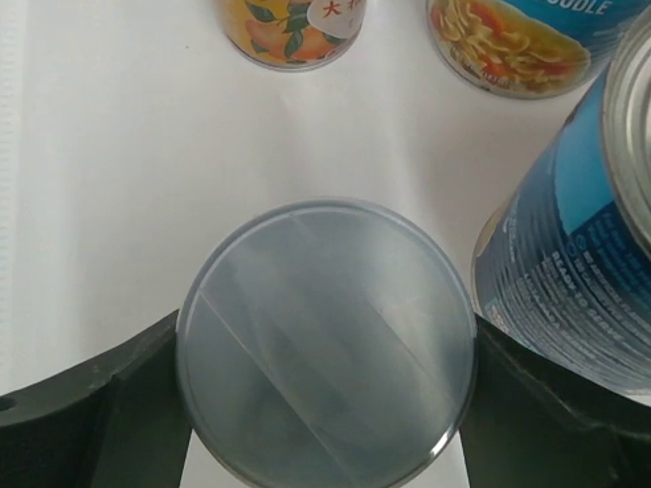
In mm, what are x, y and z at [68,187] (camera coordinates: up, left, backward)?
(22, 102, -205)

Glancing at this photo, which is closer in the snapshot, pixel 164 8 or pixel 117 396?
pixel 117 396

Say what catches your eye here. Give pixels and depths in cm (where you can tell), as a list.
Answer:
- clear grey lid (326, 348)
- blue tin (623, 229): 9.5 cm

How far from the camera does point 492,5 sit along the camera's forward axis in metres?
0.172

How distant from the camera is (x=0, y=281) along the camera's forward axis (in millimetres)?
194

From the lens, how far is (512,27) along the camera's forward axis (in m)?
0.175

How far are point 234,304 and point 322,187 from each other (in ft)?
0.325

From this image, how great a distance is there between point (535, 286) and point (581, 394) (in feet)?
0.195

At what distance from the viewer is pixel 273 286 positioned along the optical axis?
4.60 inches

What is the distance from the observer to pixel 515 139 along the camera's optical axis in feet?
0.701

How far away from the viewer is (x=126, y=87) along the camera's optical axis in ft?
0.708

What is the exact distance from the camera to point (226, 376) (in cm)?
11.3

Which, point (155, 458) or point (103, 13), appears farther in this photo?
point (103, 13)

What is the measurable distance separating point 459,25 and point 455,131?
0.041 metres

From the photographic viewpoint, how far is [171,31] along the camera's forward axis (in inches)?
8.76

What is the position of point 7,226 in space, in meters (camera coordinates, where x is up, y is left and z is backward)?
(0.007, 0.123, -0.199)

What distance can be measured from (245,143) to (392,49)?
7.6cm
